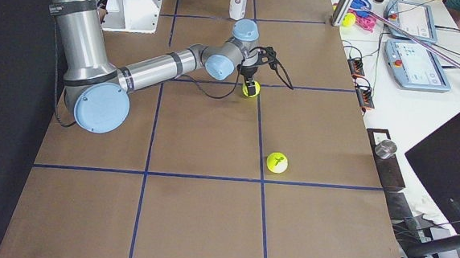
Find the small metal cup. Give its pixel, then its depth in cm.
(384, 149), 108.0 cm
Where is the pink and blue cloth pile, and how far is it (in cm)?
(361, 6), 164.3 cm
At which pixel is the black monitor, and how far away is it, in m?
(437, 157), 0.878 m
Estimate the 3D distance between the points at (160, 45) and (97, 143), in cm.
52.2
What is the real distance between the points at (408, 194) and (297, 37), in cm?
76.3
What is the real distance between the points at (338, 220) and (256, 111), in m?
0.458
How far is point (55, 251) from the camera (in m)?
0.885
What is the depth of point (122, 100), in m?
0.661
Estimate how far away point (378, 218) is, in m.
0.937
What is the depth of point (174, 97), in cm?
119.9
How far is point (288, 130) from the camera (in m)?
1.115
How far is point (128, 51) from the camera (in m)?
1.345
